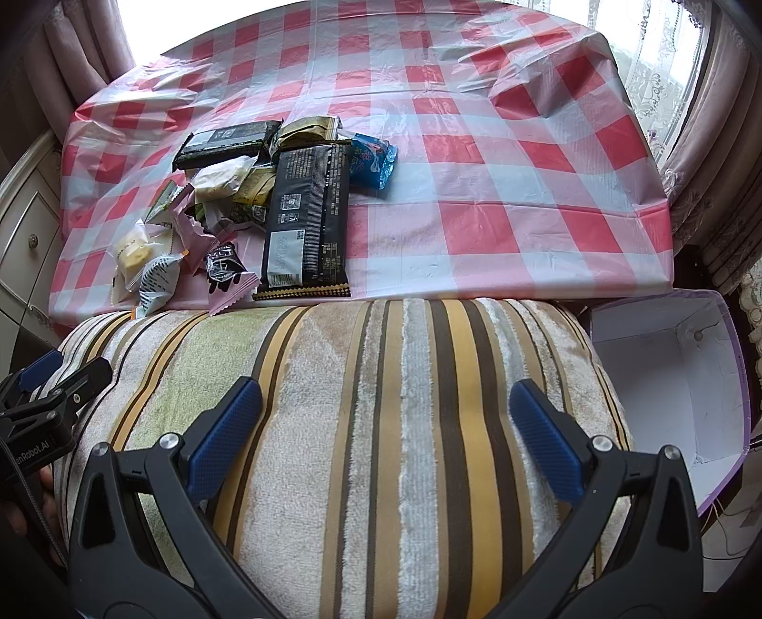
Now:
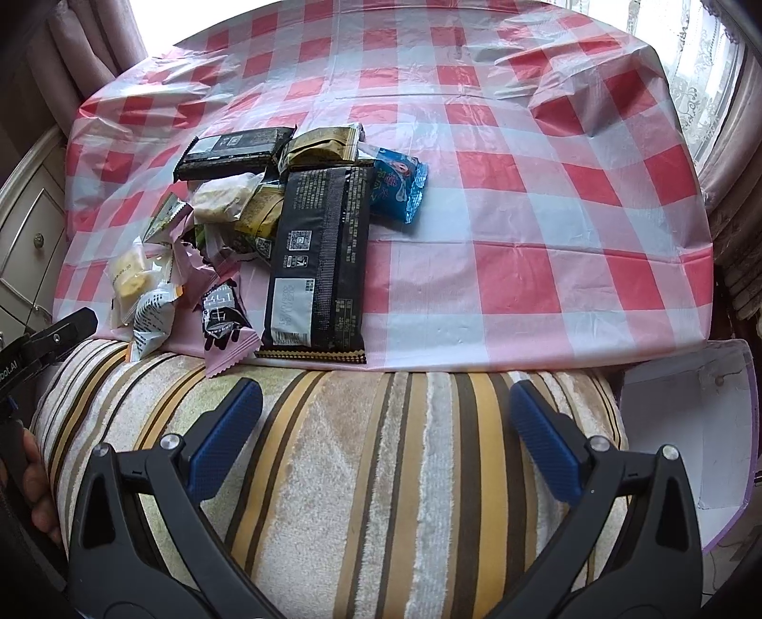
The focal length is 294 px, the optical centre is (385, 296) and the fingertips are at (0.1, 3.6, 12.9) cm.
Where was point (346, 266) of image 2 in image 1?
[331, 218]
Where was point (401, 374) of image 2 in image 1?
[380, 300]
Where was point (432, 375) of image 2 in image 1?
[407, 301]
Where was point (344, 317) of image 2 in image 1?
[330, 257]
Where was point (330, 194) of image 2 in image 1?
[316, 166]
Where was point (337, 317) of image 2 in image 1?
[325, 258]
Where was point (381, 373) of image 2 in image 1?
[363, 301]
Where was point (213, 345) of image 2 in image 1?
[216, 288]
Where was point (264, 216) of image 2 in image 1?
[259, 189]
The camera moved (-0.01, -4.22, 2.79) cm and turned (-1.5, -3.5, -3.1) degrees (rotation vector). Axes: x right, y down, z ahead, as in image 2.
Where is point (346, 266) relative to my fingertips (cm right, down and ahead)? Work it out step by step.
In image 1: (331, 218)
Lens distortion: small
Without the rotation = (331, 218) rotated by (1.5, 3.5, 3.1) degrees = (354, 208)
Disparity in y = 208 − 266 = -58 px
Pixels from centre = 208 − 296 = -88 px
Depth = (focal length × move down − pixels from centre × move ahead) ÷ disparity = (294 × (-4.22) − (-88) × 2.79) ÷ (-58) = (-1240.68 − (-245.52)) ÷ (-58) = -995.16 ÷ (-58) = 17.2 cm
Right of the camera = (x − centre x) × depth ÷ focal length = (346 − 385) × 17.2 ÷ 294 = -2.3 cm
Down from the camera = (y − centre y) × depth ÷ focal length = (266 − 296) × 17.2 ÷ 294 = -1.8 cm
Offset = (right, down, depth) − fingertips = (-2.3, -1.8, 17.2) − (0.1, 3.6, 12.9) = (-2.4, -5.4, 4.3) cm
If I closed now, would that point be between the fingertips? no
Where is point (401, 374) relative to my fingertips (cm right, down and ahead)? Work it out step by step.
In image 1: (380, 300)
Lens distortion: small
Without the rotation = (380, 300) rotated by (1.5, 3.5, 3.1) degrees = (398, 293)
Disparity in y = 293 − 374 = -81 px
Pixels from centre = 293 − 296 = -3 px
Depth = (focal length × move down − pixels from centre × move ahead) ÷ disparity = (294 × (-4.22) − (-3) × 2.79) ÷ (-81) = (-1240.68 − (-8.37)) ÷ (-81) = -1232.31 ÷ (-81) = 15.2 cm
Right of the camera = (x − centre x) × depth ÷ focal length = (401 − 385) × 15.2 ÷ 294 = 0.8 cm
Down from the camera = (y − centre y) × depth ÷ focal length = (374 − 296) × 15.2 ÷ 294 = 4.0 cm
Offset = (right, down, depth) − fingertips = (0.8, 4.0, 15.2) − (0.1, 3.6, 12.9) = (0.7, 0.4, 2.3) cm
If I closed now, would that point be between the fingertips? no
